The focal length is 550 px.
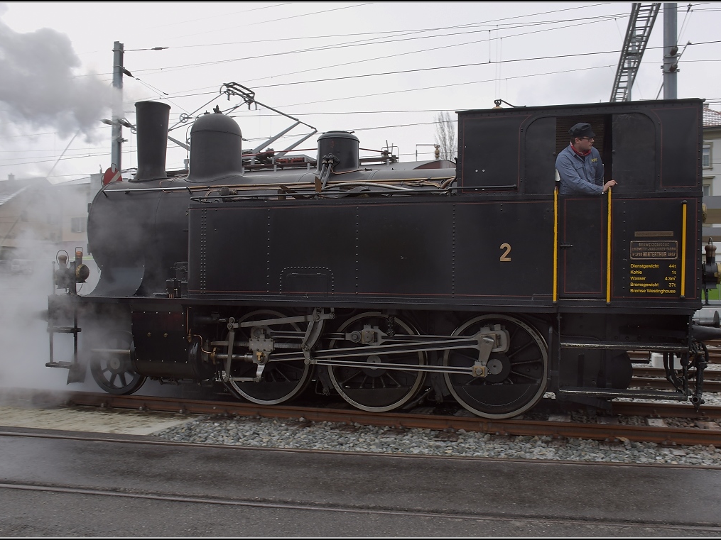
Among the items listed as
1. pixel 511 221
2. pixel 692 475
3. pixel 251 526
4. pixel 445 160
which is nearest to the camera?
pixel 251 526

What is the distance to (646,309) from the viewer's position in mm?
4836

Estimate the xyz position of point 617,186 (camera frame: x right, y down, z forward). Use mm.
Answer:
(2368, -765, 4950)

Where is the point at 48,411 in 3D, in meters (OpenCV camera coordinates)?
(-3.73, 1.70, 6.74)

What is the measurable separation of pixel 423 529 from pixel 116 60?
37.6 feet

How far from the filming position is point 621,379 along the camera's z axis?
209 inches

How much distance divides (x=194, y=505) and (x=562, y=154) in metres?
4.21

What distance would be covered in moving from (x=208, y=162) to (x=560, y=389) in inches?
206

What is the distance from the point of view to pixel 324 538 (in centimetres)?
337

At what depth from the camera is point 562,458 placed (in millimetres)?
4818

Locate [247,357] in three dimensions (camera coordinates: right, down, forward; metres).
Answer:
(-1.29, 1.01, 6.35)

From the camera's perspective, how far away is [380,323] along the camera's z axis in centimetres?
607

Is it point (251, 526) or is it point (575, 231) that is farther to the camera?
point (575, 231)

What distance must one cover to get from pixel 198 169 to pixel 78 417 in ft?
11.1

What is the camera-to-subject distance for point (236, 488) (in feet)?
13.7

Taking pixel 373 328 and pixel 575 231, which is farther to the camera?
pixel 373 328

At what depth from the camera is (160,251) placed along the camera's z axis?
721 centimetres

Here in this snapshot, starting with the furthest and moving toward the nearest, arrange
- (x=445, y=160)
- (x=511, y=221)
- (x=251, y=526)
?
(x=445, y=160)
(x=511, y=221)
(x=251, y=526)

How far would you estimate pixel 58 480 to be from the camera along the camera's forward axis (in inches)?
174

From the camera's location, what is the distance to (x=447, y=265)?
17.5ft

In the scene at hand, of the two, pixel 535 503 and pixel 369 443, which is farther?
pixel 369 443

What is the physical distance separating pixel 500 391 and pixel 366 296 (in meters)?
1.74

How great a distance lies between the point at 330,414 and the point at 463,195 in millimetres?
2754
